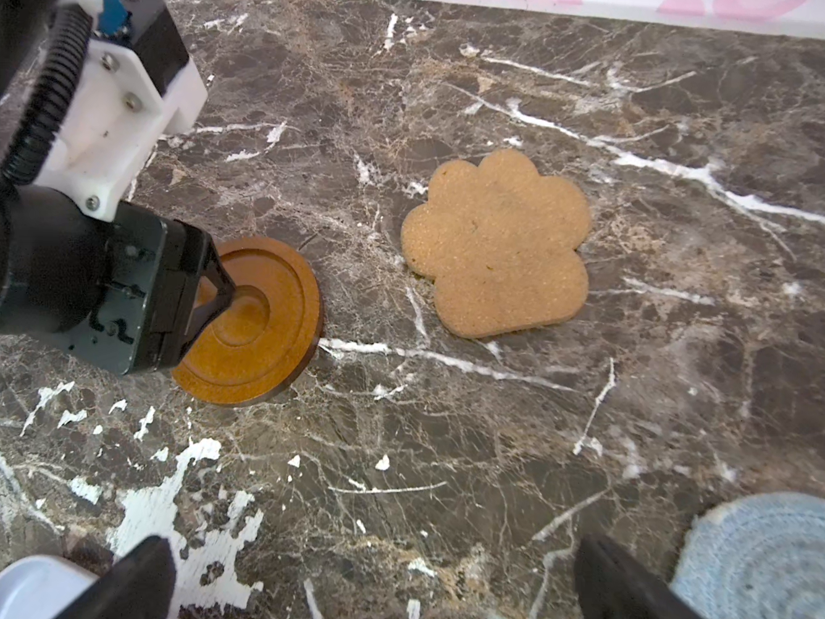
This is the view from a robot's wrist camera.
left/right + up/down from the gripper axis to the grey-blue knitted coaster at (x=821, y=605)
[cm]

19.7 centimetres right, 9.7 centimetres down

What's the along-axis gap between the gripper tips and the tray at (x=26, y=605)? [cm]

About 8.4 centimetres

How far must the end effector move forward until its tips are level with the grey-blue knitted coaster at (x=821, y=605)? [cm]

About 4.5 centimetres

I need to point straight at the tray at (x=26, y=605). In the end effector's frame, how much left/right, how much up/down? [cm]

19.5 centimetres left, 15.6 centimetres down

